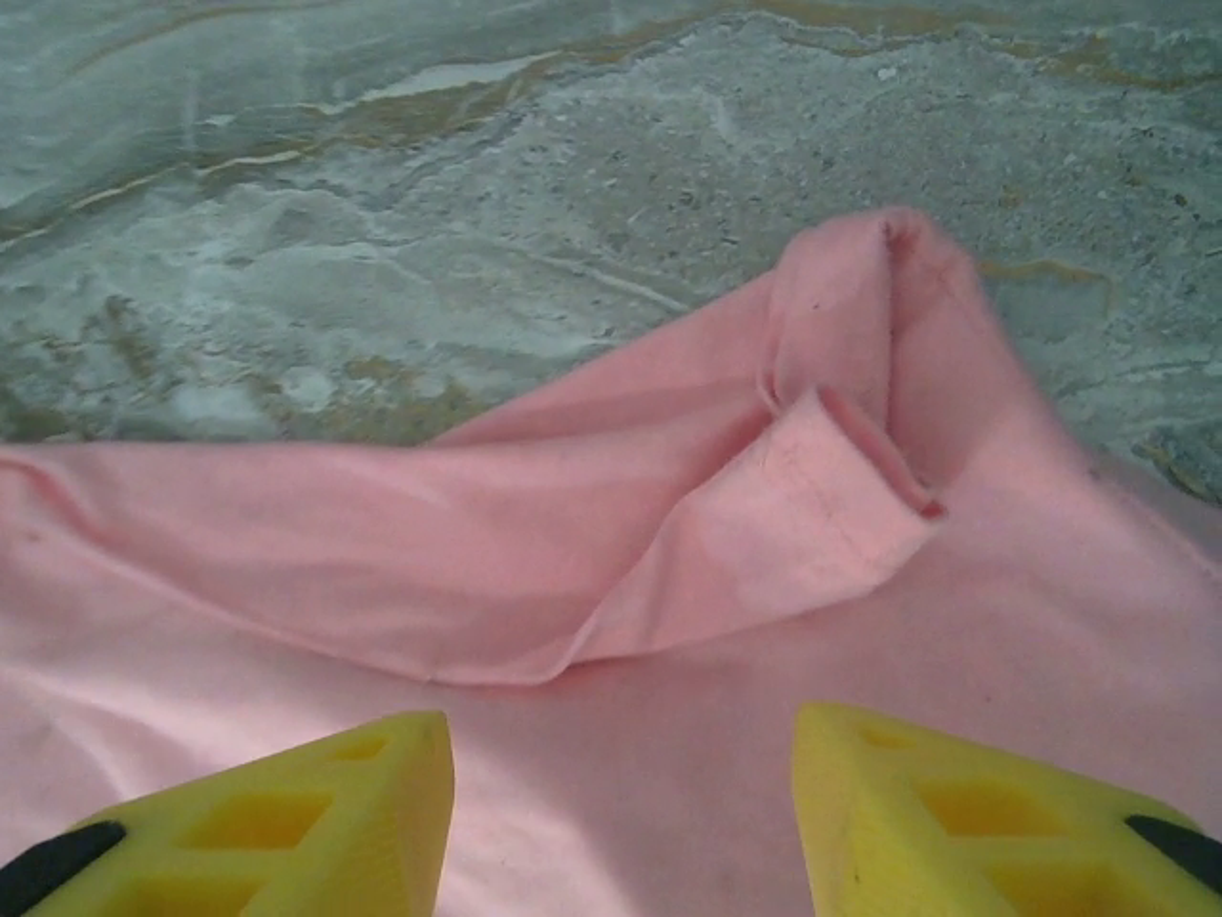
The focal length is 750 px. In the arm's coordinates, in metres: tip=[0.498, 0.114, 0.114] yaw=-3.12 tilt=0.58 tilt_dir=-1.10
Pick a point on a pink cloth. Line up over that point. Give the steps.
Pink cloth: pixel (816, 491)
Going straight down, the gripper lands at: (722, 631)
Offset right in the picture ≈ 0.024 m
Offset up in the picture ≈ 0.032 m
Picture right, in the arm's axes = (cos(yaw), sin(yaw)) = (cos(-3.12), sin(-3.12)) = (-1.000, -0.022)
Picture up, in the arm's axes = (-sin(yaw), cos(yaw)) = (0.022, -1.000)
Move = offset right × picture right + offset up × picture up = 0.024 × (-1.000, -0.022) + 0.032 × (0.022, -1.000) = (-0.023, -0.033) m
New position = tip + move = (0.498, 0.114) + (-0.023, -0.033) = (0.475, 0.081) m
Distance to move = √((-0.023)² + (-0.033)²) = 0.040 m
Lined up before moving (within 0.02 m)? 0.040 ≥ 0.02, so no
